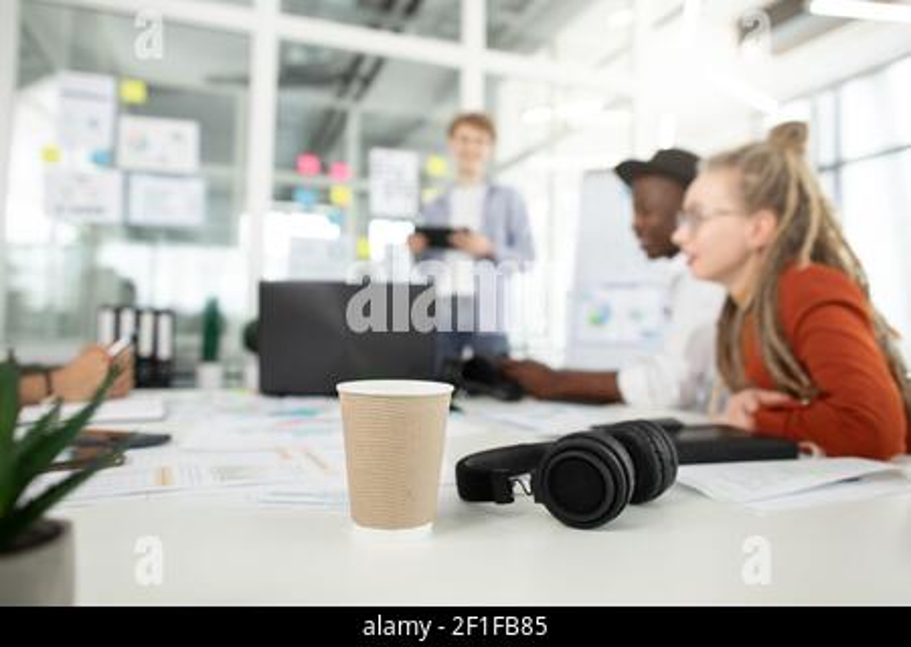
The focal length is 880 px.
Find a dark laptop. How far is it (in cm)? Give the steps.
Pixel: (723, 443)
Edges: (594, 427), (798, 453)
Apparent size = √((798 - 594)² + (453 - 427)²) = 206 px
Real size ≈ 22.6 cm
Depth = focal length · real size / apparent size = 880 · 22.6 / 206 = 96.5 cm
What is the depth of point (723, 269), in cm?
133.7
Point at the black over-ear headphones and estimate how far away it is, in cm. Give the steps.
Pixel: (577, 472)
Edges: (456, 482), (677, 461)
Apparent size = √((677 - 456)² + (482 - 461)²) = 222 px
Real size ≈ 18.8 cm
Depth = focal length · real size / apparent size = 880 · 18.8 / 222 = 74.5 cm
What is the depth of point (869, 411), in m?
1.02
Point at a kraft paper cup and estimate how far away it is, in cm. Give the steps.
Pixel: (393, 453)
Edges: (393, 381), (395, 532)
Apparent size = √((395 - 393)² + (532 - 381)²) = 151 px
Real size ≈ 11.7 cm
Depth = focal length · real size / apparent size = 880 · 11.7 / 151 = 68.2 cm
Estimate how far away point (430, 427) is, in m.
0.68
